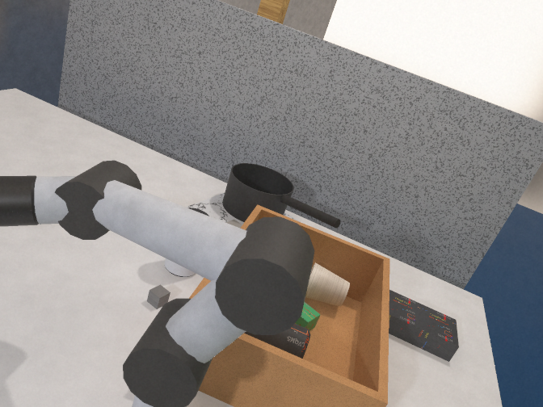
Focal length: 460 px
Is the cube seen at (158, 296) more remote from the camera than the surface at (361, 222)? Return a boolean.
false
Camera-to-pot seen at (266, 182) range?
It's roughly 127.4 centimeters from the lens.
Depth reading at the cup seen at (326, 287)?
Its depth is about 90.7 centimeters.
